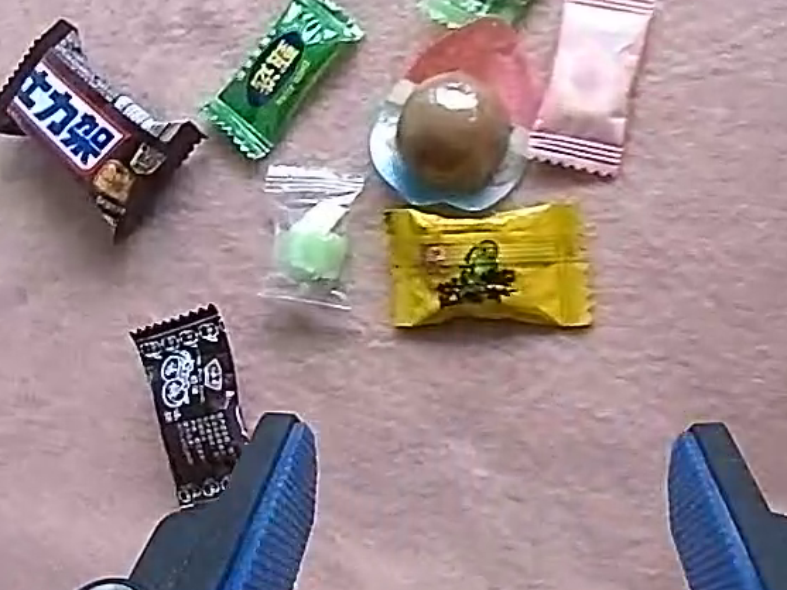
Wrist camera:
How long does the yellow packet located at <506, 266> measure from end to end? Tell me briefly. 4.7 centimetres.
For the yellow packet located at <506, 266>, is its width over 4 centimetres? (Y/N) N
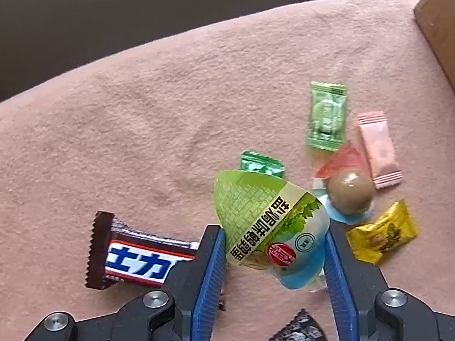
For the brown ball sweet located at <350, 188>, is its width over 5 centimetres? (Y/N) N
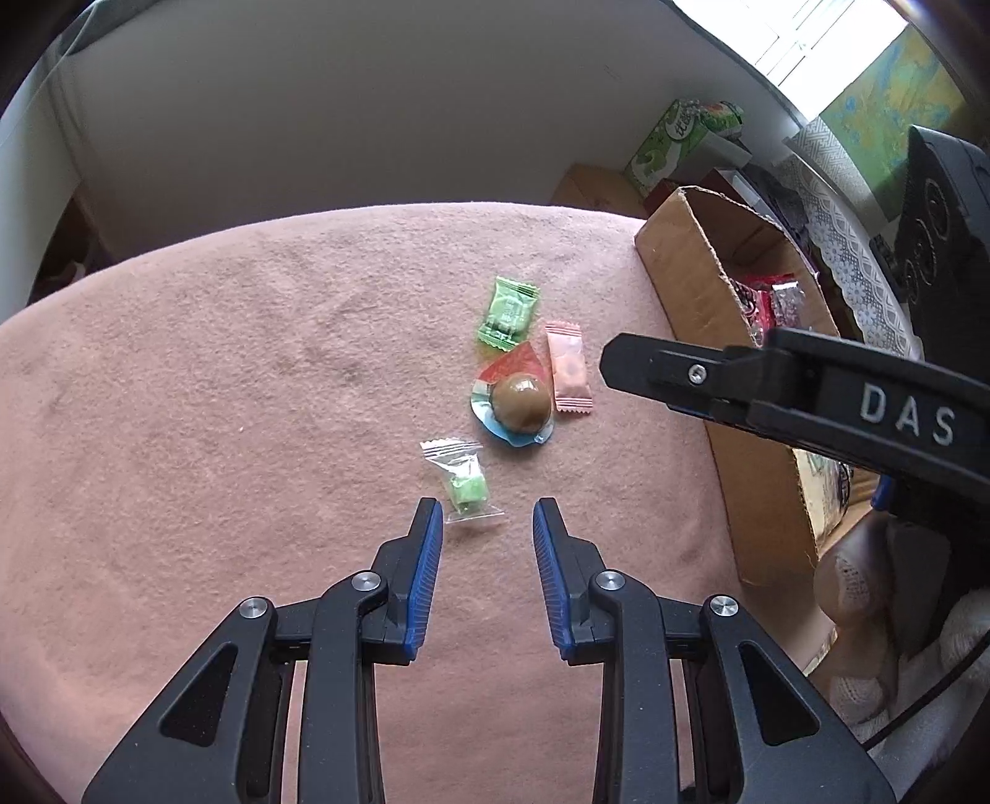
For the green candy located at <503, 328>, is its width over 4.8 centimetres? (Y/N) N
